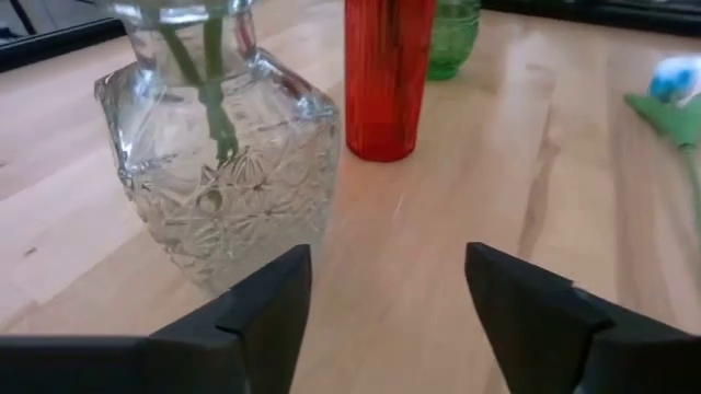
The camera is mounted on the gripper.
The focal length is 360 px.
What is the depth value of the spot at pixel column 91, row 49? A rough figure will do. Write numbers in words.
four hundred one millimetres
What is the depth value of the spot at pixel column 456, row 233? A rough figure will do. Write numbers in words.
two hundred three millimetres
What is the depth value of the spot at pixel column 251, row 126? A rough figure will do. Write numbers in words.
one hundred twelve millimetres
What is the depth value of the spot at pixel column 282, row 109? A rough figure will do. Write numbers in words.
one hundred eighteen millimetres
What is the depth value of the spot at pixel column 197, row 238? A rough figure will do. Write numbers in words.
one hundred twenty-five millimetres
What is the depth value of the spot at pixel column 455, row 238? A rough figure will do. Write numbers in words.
two hundred millimetres
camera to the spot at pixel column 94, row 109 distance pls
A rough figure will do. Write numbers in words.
three hundred millimetres
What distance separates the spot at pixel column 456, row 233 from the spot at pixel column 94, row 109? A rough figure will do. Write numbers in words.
three hundred twelve millimetres
